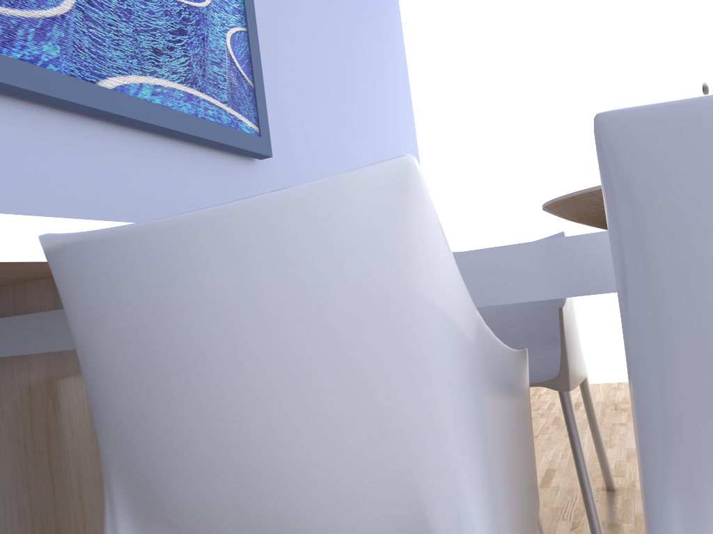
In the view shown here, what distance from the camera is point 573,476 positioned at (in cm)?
202

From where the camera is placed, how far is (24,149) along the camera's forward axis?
1.35 m

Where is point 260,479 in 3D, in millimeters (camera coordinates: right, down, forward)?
(-85, 189, 549)

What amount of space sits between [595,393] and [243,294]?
3126 millimetres

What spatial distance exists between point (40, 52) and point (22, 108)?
0.13m

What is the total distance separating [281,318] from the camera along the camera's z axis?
1.68 feet

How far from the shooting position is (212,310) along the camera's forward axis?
0.53 metres

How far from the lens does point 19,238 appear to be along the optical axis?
2.62 feet

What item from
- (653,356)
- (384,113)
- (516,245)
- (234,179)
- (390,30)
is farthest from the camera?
(390,30)

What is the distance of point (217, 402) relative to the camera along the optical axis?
54 cm

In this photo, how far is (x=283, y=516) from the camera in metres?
0.56

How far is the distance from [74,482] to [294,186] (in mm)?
853

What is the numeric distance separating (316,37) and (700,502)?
105 inches

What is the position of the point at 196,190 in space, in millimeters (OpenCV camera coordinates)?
(-484, -233, 1869)

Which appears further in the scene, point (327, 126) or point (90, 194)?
point (327, 126)

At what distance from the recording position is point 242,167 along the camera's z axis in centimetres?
211

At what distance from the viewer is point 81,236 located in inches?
23.0

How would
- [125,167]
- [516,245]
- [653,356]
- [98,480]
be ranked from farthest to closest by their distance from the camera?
[125,167] → [98,480] → [516,245] → [653,356]

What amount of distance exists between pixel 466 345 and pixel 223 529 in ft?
0.95

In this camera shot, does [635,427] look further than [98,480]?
No

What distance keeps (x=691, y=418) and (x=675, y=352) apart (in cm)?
5

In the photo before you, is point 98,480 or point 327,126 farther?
point 327,126

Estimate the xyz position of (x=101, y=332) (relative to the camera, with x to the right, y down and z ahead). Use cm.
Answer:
(-25, 6, 60)
